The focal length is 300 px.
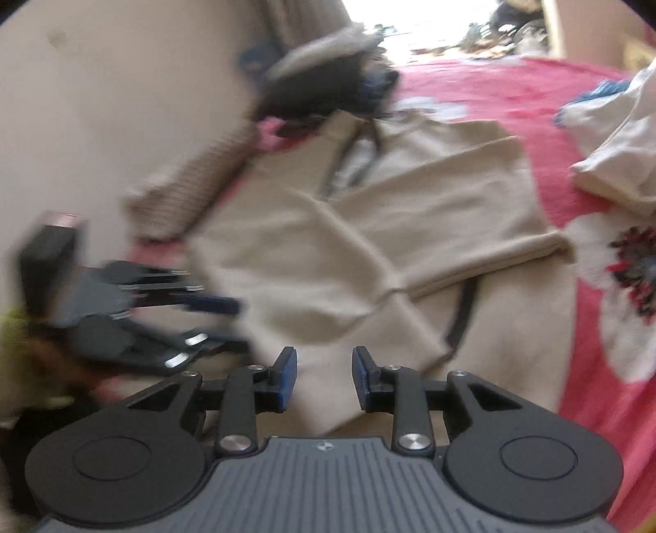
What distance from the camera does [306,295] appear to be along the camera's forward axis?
0.292m

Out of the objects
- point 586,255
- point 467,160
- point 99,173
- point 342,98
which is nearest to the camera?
point 586,255

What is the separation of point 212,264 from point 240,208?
0.354ft

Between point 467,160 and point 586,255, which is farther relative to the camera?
point 467,160

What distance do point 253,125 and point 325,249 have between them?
0.431 m

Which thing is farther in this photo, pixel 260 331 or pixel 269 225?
pixel 269 225

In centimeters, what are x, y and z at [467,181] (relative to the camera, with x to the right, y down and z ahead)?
(15.5, -11.0, 29.6)

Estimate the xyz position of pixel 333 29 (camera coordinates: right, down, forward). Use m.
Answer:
(0.048, -1.449, 1.307)

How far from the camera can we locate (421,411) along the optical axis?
0.069m

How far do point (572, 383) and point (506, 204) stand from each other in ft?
0.581

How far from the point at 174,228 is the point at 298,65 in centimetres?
40.7

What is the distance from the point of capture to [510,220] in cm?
23.6

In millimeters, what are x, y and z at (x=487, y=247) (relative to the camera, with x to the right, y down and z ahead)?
(138, -29, 232)

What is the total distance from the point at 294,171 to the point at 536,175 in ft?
1.157

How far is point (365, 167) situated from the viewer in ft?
1.324

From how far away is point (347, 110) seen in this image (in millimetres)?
513

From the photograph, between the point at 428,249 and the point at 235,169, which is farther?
the point at 235,169

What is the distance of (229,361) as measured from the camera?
0.828ft

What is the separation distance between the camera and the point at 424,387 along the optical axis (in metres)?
0.085

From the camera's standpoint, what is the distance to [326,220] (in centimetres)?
33.7

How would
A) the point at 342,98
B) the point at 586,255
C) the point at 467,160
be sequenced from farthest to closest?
the point at 342,98 > the point at 467,160 > the point at 586,255

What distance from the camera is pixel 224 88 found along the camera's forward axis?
1.445 meters

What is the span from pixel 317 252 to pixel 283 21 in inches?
70.46
